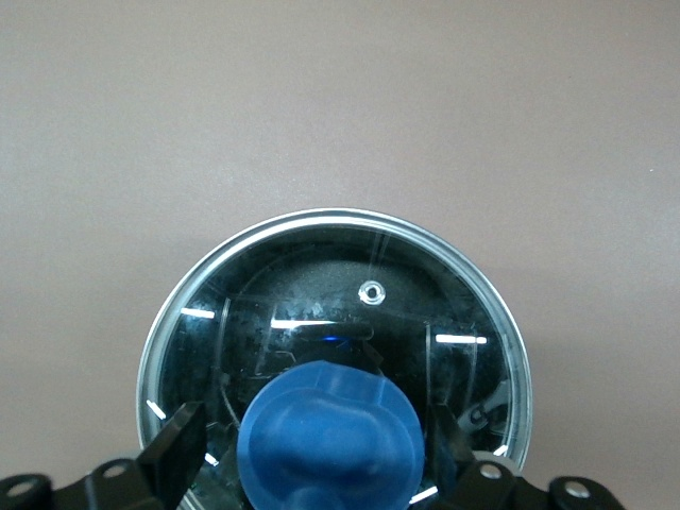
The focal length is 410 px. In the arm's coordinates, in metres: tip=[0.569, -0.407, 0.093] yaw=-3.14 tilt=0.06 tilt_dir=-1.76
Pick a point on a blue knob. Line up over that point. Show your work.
Blue knob: pixel (328, 435)
Where the gripper would land: (317, 415)
Offset right in the picture ≈ 0.005 m
Offset up in the picture ≈ 0.005 m (measured parallel to the ground, though from here the point appears below the landing spot)
Picture right, in the arm's axes = (cos(yaw), sin(yaw)) = (cos(-3.14), sin(-3.14)) = (-1.000, -0.002)
Picture up, in the arm's axes = (-sin(yaw), cos(yaw)) = (0.002, -1.000)
Move = offset right · picture right + offset up · picture up = 0.005 · (-1.000, -0.002) + 0.005 · (0.002, -1.000) = (-0.005, -0.005) m
Target = tip + move = (0.569, -0.407) + (-0.005, -0.005) = (0.564, -0.412) m
Distance to move = √((-0.005)² + (-0.005)²) = 0.007 m
Lined up before the move (within 0.02 m)? 0.007 < 0.02, so yes
